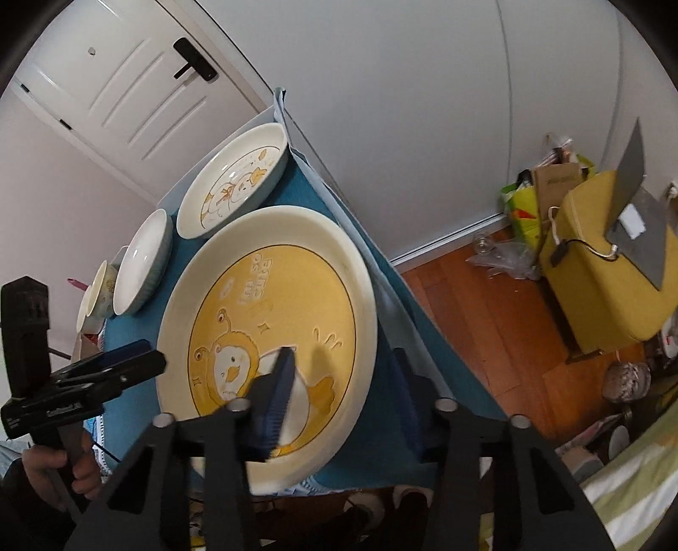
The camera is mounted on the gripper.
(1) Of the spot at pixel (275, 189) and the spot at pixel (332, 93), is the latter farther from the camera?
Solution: yes
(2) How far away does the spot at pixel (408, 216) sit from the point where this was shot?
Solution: 0.822 m
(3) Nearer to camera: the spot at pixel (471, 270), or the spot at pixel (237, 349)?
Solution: the spot at pixel (237, 349)
